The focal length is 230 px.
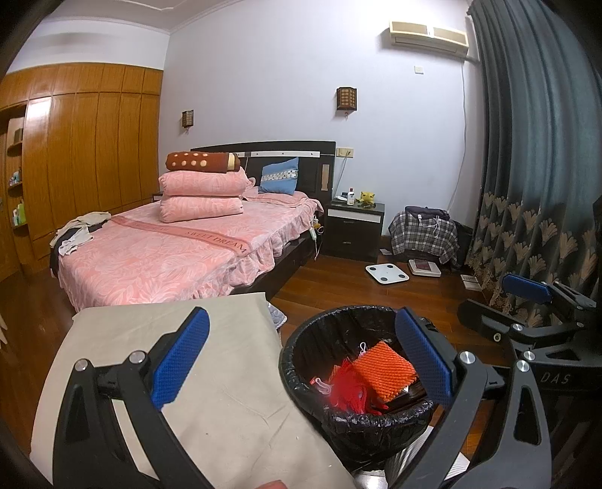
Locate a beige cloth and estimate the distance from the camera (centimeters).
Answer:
[211,376], 35.3 centimeters

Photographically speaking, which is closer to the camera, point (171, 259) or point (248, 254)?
point (171, 259)

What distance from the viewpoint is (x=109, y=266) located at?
77.7 centimetres

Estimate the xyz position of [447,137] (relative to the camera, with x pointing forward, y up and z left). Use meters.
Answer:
(1.694, 1.046, -1.376)

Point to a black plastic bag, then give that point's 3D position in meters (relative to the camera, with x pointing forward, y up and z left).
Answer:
[301, 361], at (0.429, -0.232, 0.003)

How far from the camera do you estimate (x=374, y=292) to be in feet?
5.080

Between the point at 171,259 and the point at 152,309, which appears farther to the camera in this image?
the point at 171,259

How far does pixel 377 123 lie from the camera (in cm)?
191.3

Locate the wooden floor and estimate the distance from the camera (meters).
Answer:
(339, 278), 1.728 meters

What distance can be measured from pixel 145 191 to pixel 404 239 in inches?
142.06

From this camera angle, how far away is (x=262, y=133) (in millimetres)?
2339

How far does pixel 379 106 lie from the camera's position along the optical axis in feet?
6.061

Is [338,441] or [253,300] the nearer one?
[338,441]

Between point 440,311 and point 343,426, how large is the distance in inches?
54.09

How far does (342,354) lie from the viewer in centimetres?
52.8

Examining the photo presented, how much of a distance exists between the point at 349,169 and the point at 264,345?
2.035 meters

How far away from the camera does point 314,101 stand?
6.686ft

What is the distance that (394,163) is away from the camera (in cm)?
198.2

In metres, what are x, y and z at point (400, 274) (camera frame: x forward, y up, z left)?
(1.757, -0.220, -0.797)

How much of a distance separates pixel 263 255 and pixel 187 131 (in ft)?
8.540
